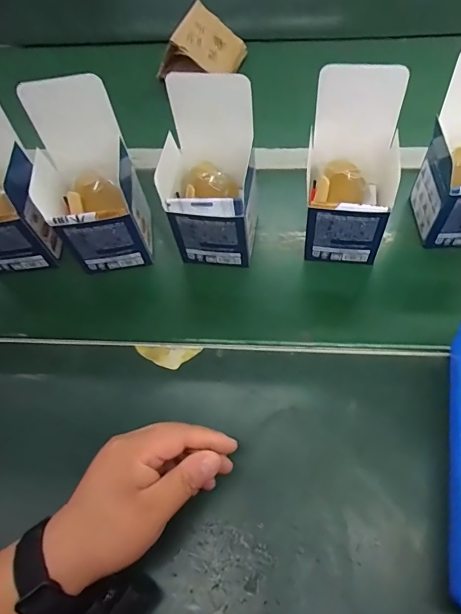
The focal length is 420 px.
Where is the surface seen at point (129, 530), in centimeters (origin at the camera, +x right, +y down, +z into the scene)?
(-6.9, 15.3, 30.0)

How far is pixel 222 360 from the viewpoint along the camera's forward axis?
440 millimetres

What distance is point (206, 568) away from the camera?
351 millimetres

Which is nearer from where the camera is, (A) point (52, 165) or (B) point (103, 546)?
(B) point (103, 546)

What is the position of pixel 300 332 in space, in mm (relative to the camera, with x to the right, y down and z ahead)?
(89, 32, 535)

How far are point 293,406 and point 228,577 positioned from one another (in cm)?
15.1

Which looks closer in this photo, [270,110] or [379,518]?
[379,518]

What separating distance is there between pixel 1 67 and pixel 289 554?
1038mm

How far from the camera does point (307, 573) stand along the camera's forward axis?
13.81 inches

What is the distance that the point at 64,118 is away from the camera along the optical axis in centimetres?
42.9

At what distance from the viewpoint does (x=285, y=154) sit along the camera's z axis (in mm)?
568

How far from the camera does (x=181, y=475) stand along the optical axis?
12.39 inches

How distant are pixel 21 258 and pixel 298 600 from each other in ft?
1.45

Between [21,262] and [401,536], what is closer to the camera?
[401,536]

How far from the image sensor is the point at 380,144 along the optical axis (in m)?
0.43

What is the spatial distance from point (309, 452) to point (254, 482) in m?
0.06

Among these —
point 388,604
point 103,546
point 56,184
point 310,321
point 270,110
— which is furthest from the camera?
point 270,110

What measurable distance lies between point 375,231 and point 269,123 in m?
0.42

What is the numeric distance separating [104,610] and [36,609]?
0.05 m

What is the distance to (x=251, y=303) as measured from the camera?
53.3 cm

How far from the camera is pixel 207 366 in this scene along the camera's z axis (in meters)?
0.44

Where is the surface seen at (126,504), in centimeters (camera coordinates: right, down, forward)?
(-7.0, 13.5, 29.9)

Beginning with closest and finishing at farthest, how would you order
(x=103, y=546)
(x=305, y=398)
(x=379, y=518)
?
(x=103, y=546) → (x=379, y=518) → (x=305, y=398)
